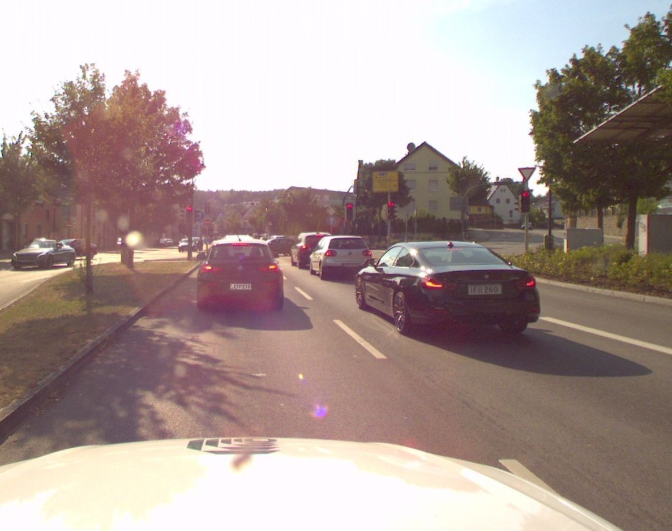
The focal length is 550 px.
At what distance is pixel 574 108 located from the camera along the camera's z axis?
68.9ft

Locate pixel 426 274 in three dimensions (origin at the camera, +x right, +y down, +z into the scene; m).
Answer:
(1.14, 0.11, 8.17)

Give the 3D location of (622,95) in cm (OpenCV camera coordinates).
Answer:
(875, -541, 1946)

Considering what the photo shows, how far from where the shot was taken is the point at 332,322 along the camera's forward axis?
9.65 metres

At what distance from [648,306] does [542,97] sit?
10836 millimetres

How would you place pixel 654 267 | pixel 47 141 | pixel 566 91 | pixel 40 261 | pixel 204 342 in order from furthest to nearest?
pixel 40 261, pixel 566 91, pixel 654 267, pixel 47 141, pixel 204 342

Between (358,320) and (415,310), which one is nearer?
(415,310)

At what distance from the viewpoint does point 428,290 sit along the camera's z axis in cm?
792

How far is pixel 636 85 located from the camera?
68.5 feet

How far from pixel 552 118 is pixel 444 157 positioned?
5805 centimetres

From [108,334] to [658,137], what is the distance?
17.0 meters

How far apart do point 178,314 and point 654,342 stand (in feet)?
24.3

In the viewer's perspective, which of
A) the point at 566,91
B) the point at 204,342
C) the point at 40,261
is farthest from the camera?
the point at 40,261

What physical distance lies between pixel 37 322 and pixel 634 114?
15761 mm

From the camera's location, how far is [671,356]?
754cm

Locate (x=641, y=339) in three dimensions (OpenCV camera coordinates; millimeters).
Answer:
(4007, 967, 8674)

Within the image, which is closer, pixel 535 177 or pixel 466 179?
pixel 535 177

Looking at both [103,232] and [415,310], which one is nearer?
[415,310]

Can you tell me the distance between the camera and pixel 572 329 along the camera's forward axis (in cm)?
948

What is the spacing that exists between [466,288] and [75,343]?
522cm

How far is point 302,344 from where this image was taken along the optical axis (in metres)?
7.72

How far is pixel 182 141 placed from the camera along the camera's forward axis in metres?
22.3

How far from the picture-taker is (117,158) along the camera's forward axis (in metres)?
11.3
